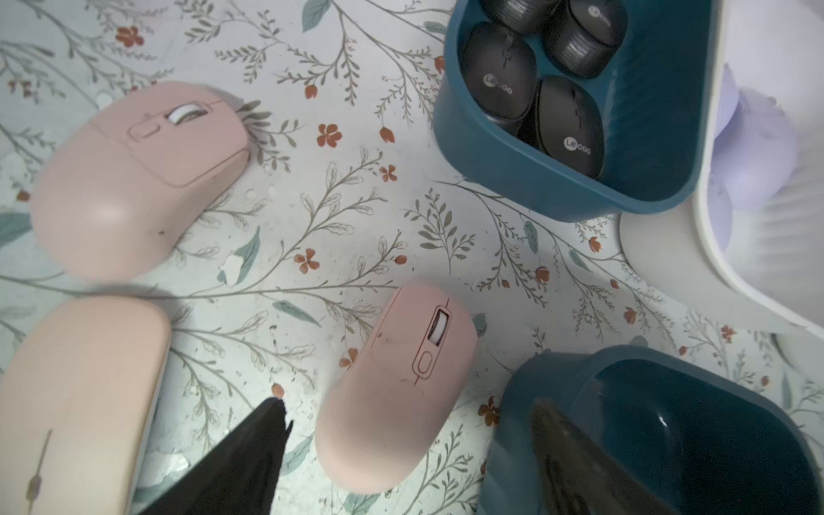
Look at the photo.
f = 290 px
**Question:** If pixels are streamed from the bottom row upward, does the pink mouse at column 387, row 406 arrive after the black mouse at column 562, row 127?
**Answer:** no

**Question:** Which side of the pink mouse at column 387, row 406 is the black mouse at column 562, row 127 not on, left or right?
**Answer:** left

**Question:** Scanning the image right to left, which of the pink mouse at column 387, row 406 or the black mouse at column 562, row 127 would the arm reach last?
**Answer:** the pink mouse

